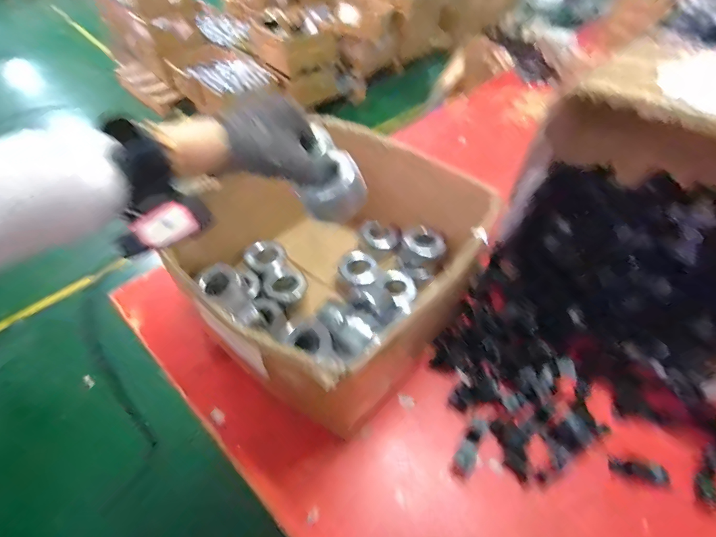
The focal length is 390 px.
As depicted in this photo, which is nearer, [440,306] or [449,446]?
[449,446]

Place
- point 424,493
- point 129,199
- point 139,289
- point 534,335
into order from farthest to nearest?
point 139,289
point 534,335
point 424,493
point 129,199

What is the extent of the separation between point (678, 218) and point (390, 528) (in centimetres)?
53.9

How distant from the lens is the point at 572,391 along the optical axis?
48.6 cm

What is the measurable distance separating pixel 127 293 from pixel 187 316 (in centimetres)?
9.9

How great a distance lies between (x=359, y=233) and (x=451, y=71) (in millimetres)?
1001

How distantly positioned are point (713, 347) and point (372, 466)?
0.446 m

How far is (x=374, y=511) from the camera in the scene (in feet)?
1.414

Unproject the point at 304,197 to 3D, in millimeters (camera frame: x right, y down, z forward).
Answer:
(-50, -67, 369)

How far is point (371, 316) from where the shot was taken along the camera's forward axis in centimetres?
50.7

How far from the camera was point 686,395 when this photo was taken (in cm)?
48.0

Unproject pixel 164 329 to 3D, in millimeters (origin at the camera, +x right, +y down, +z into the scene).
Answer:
(-302, 95, 612)

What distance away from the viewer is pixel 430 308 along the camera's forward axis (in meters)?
0.551

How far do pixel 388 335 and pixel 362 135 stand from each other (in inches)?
11.61

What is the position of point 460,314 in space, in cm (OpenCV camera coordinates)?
(14.4, 6.4, 54.8)

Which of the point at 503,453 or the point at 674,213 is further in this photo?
the point at 674,213

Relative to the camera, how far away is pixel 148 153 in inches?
11.05

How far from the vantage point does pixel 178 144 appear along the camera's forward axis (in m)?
0.291

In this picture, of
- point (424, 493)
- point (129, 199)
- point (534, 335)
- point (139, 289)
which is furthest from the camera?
point (139, 289)

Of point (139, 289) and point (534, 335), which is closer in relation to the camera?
point (534, 335)

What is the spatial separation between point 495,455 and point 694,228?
0.398m

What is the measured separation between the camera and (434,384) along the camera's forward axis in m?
0.510

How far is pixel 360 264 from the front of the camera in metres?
0.597
